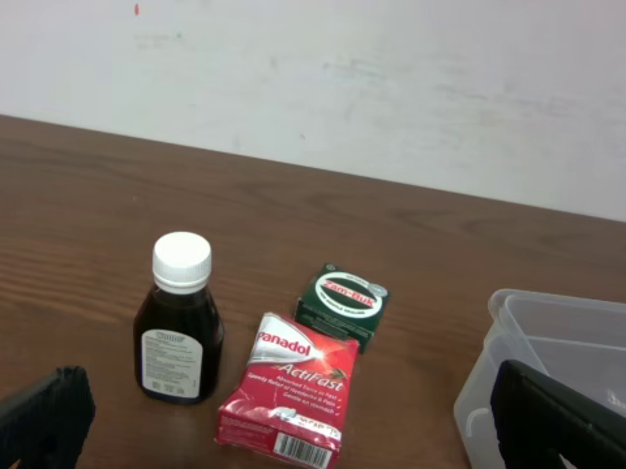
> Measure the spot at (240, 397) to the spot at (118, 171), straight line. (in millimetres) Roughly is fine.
approx. 367 mm
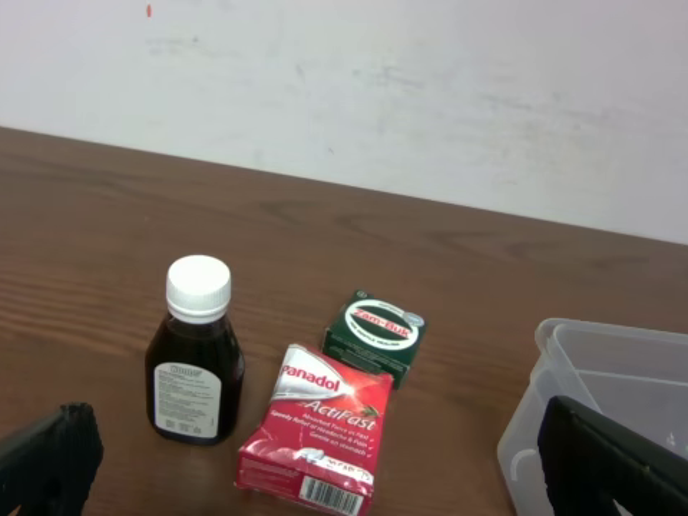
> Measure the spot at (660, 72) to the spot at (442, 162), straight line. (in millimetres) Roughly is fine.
approx. 256 mm
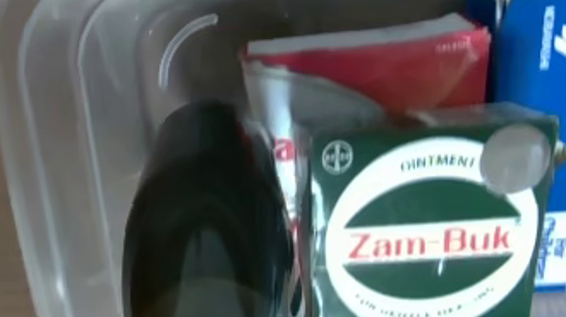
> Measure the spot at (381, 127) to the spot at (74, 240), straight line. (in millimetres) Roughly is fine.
approx. 134 mm
